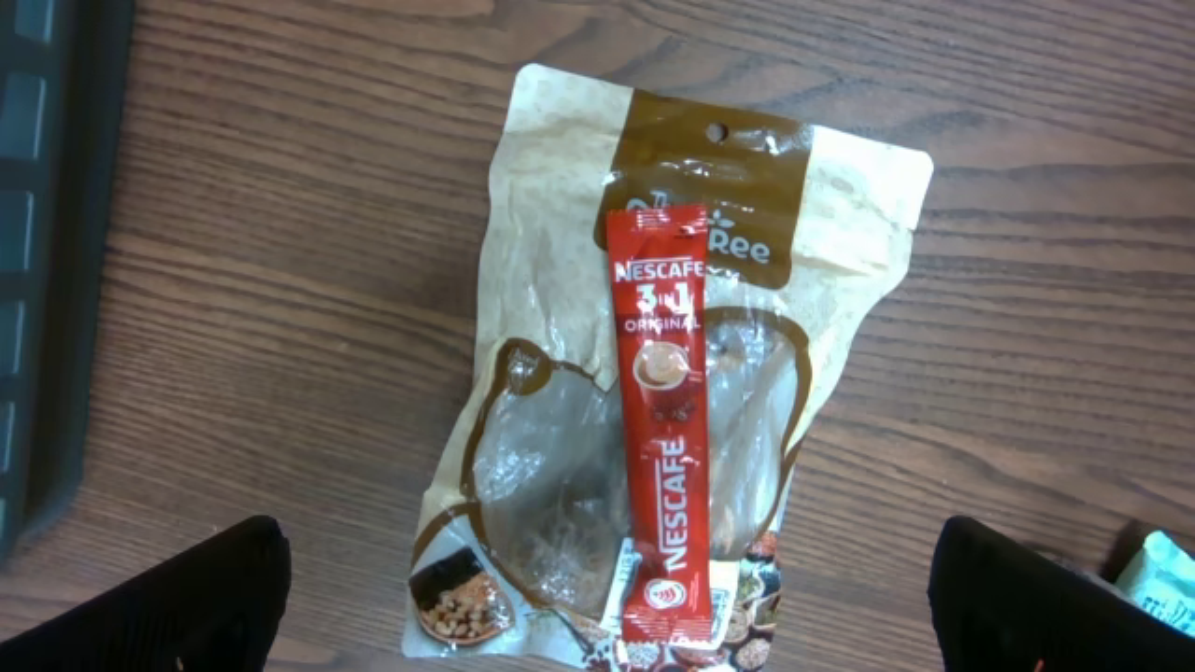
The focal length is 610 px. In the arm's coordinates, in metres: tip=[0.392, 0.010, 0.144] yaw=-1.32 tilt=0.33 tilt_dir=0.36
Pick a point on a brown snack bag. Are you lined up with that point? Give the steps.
Brown snack bag: pixel (542, 374)
Going straight down, the gripper lands at: (609, 388)
Offset right in the picture ≈ -0.024 m
Offset up in the picture ≈ 0.003 m
Picture right, in the arm's axes = (cos(yaw), sin(yaw)) = (cos(-1.32), sin(-1.32)) = (0.248, -0.969)
Picture up, in the arm's axes = (-sin(yaw), cos(yaw)) = (0.969, 0.248)
Move = offset right × picture right + offset up × picture up = -0.024 × (0.248, -0.969) + 0.003 × (0.969, 0.248) = (-0.003, 0.024) m
New position = tip + move = (0.392, 0.010) + (-0.003, 0.024) = (0.389, 0.034) m
Distance to move = √((-0.003)² + 0.024²) = 0.024 m
Lined up (within 0.02 m)? 0.024 ≥ 0.02, so no
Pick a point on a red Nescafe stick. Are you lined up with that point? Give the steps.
Red Nescafe stick: pixel (665, 448)
Going straight down, the gripper lands at: (609, 388)
Offset right in the picture ≈ 0.020 m
Offset up in the picture ≈ -0.019 m
Picture right, in the arm's axes = (cos(yaw), sin(yaw)) = (cos(-1.32), sin(-1.32)) = (0.248, -0.969)
Picture up, in the arm's axes = (-sin(yaw), cos(yaw)) = (0.969, 0.248)
Move = offset right × picture right + offset up × picture up = 0.020 × (0.248, -0.969) + (-0.019) × (0.969, 0.248) = (-0.013, -0.024) m
New position = tip + move = (0.392, 0.010) + (-0.013, -0.024) = (0.379, -0.014) m
Distance to move = √((-0.013)² + (-0.024)²) = 0.027 m
Lined up (within 0.02 m)? 0.027 ≥ 0.02, so no
